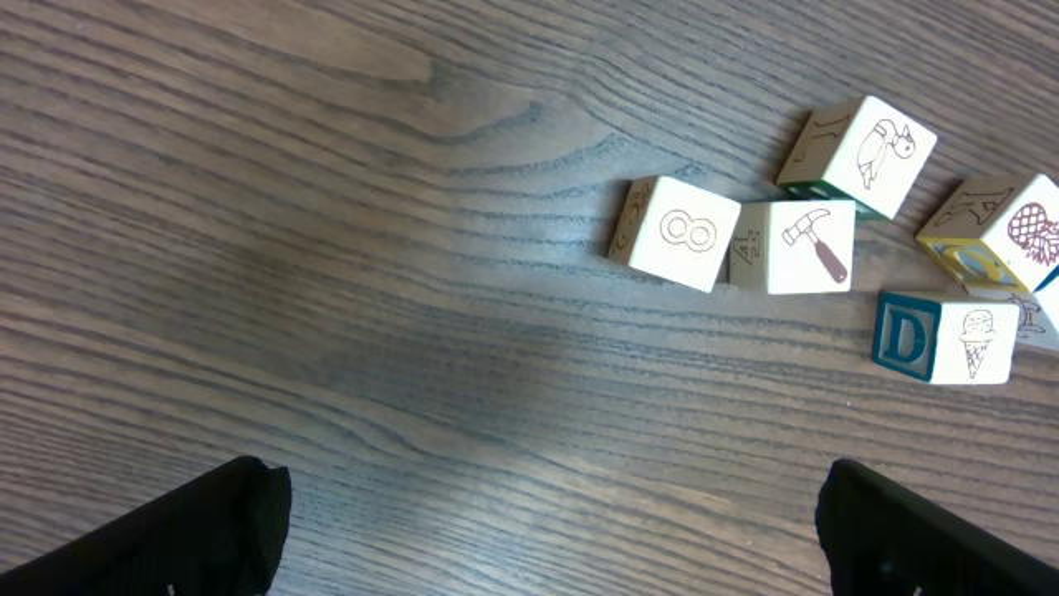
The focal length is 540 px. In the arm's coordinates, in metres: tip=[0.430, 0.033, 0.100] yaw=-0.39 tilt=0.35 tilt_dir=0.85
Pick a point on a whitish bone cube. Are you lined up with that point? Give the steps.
Whitish bone cube: pixel (943, 333)
Spot straight below the gripper: (495, 353)
Error right in the picture ≈ 0.156 m
Error up in the picture ≈ 0.011 m
Picture right, in the arm's axes = (cos(yaw), sin(yaw)) = (cos(-0.39), sin(-0.39)) = (0.925, -0.380)
Picture up, in the arm's axes = (-sin(yaw), cos(yaw)) = (0.380, 0.925)
Move = error right * picture right + error up * picture up = 0.156 * (0.925, -0.380) + 0.011 * (0.380, 0.925) = (0.148, -0.049) m
Goal = tip + move = (0.430, 0.033) + (0.148, -0.049) = (0.578, -0.016) m
Distance to move = sqrt(0.148^2 + (-0.049)^2) = 0.156 m
Lined up (within 0.02 m)? 0.156 >= 0.02, so no
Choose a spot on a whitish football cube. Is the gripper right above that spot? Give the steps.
Whitish football cube: pixel (670, 240)
Spot straight below the gripper: (495, 353)
Error right in the picture ≈ 0.054 m
Error up in the picture ≈ 0.043 m
Picture right, in the arm's axes = (cos(yaw), sin(yaw)) = (cos(-0.39), sin(-0.39)) = (0.925, -0.380)
Picture up, in the arm's axes = (-sin(yaw), cos(yaw)) = (0.380, 0.925)
Move = error right * picture right + error up * picture up = 0.054 * (0.925, -0.380) + 0.043 * (0.380, 0.925) = (0.066, 0.019) m
Goal = tip + move = (0.430, 0.033) + (0.066, 0.019) = (0.496, 0.052) m
Distance to move = sqrt(0.066^2 + 0.019^2) = 0.069 m
Lined up (within 0.02 m)? 0.069 >= 0.02, so no
